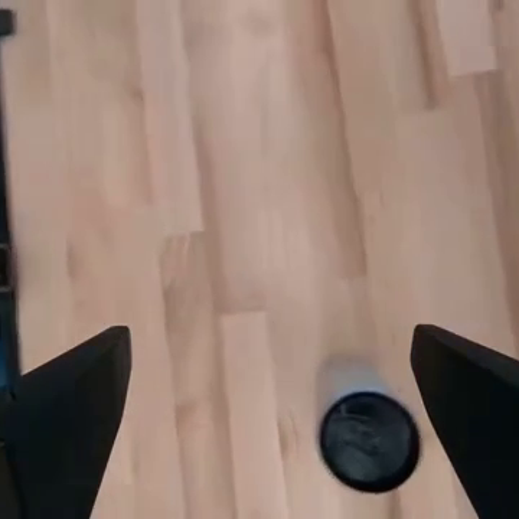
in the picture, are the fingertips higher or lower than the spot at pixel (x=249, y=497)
higher
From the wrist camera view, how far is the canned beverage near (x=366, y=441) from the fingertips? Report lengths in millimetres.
173
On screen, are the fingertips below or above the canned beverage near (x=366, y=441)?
above
